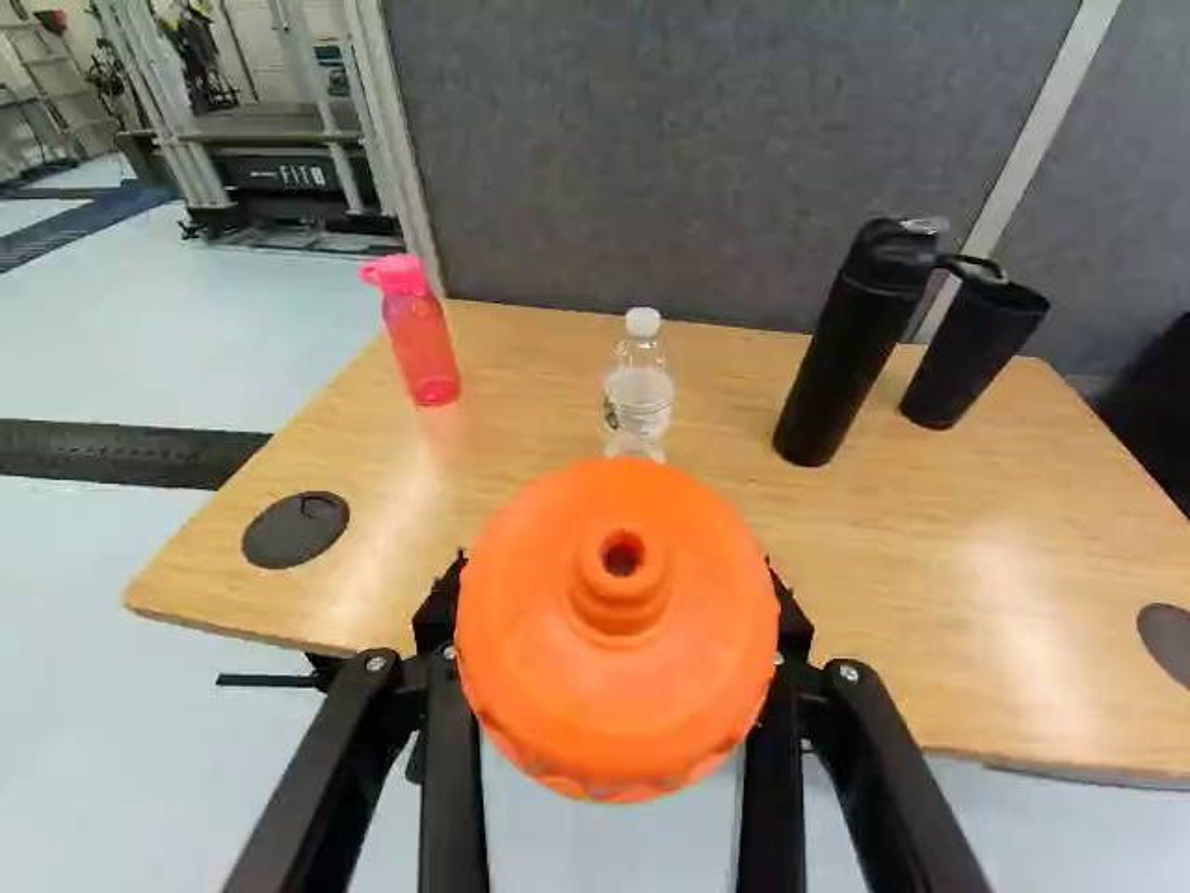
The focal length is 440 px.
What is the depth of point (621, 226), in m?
0.699
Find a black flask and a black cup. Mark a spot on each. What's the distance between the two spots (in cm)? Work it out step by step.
Black flask: pixel (878, 289), depth ≈ 38.0 cm
Black cup: pixel (993, 317), depth ≈ 46.3 cm
Difference across the image ≈ 17.7 cm
Depth difference = 46.3 - 38.0 = 8.3 cm
Straight-line distance = √(difference across the image² + depth difference²) = √(17.7² + 8.3²) = 19.5 cm
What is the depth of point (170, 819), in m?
0.810
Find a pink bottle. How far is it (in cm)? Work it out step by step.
Pixel: (411, 311)
Opposite edges: (386, 258), (447, 402)
Apparent span = √((447 - 386)² + (402 - 258)²) = 156 px
Physical span ≈ 17.9 cm
Depth = focal length × physical span / apparent span = 440 × 17.9 / 156 = 50.5 cm
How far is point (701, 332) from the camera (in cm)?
74.6
